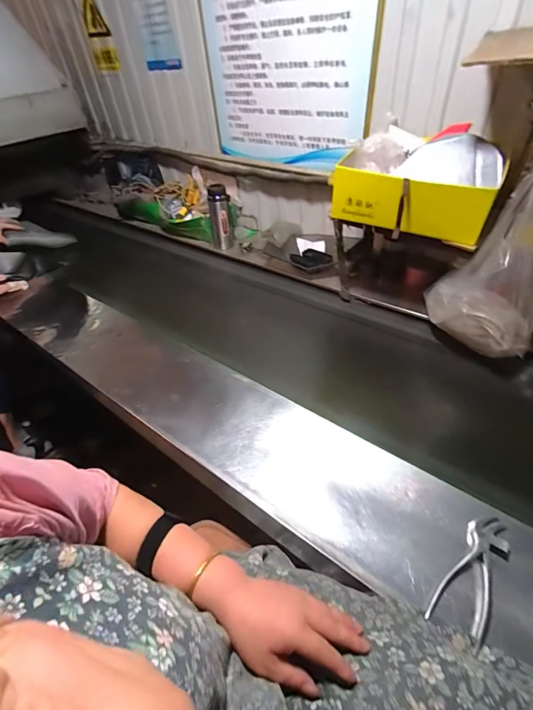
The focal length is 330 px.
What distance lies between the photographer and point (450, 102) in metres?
0.81

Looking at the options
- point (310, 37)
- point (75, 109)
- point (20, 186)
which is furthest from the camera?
point (20, 186)

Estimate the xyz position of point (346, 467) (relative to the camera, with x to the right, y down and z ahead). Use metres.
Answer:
(0.151, 0.212, 0.628)

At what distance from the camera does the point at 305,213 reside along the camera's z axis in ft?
4.13

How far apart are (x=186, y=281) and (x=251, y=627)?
110.7 centimetres

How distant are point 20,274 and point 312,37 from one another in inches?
42.46

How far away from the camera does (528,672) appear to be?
39.3 centimetres

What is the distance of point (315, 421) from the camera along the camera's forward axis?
27.27 inches

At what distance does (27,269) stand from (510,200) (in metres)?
1.25

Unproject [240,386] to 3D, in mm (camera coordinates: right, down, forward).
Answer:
(-59, 72, 770)

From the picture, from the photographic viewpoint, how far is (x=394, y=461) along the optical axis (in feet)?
2.02

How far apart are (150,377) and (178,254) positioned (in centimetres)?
74.8

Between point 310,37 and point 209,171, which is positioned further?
point 209,171

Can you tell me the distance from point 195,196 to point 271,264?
19.45 inches

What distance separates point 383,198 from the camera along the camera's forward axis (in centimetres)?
74.8

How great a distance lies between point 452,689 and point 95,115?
2.15m

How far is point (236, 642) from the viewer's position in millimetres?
348

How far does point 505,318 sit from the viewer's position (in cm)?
72.7

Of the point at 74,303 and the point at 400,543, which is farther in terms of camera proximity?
the point at 74,303

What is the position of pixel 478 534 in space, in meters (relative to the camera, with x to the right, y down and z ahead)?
(0.334, 0.283, 0.525)

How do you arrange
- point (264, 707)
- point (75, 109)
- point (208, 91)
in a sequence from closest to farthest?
point (264, 707)
point (208, 91)
point (75, 109)

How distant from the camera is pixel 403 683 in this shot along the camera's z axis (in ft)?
1.14

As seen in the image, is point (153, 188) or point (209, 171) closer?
point (209, 171)
